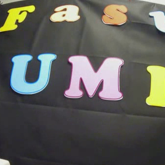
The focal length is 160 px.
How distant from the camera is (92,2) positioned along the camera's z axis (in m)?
1.183

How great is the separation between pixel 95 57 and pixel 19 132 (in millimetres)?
703

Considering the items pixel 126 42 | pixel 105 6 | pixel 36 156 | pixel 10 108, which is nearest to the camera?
pixel 36 156

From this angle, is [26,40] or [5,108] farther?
[26,40]

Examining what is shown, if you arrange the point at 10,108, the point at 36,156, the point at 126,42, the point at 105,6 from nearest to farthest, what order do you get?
the point at 36,156 → the point at 10,108 → the point at 126,42 → the point at 105,6

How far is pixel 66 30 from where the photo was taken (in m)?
1.095

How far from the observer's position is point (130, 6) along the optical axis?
45.61 inches

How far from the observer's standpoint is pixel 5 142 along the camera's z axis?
855 mm

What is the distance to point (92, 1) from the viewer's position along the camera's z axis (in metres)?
1.188

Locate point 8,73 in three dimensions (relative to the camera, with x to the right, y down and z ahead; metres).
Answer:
(-0.507, -0.095, 1.012)

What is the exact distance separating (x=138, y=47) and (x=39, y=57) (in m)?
0.649

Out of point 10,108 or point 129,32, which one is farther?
point 129,32

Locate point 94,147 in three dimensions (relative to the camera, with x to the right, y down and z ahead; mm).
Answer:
(59, 405, 803)

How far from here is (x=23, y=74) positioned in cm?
99.2

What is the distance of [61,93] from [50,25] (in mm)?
622

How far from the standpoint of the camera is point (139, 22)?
42.87 inches

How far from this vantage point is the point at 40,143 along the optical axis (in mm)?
836

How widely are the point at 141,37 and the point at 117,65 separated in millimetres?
321

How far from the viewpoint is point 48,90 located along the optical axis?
3.071 feet

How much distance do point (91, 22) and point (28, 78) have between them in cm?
63.2

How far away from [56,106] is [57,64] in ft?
0.990

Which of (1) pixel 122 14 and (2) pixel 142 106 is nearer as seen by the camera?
(2) pixel 142 106

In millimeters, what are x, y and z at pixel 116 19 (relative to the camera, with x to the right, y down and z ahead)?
(230, -553, 1105)
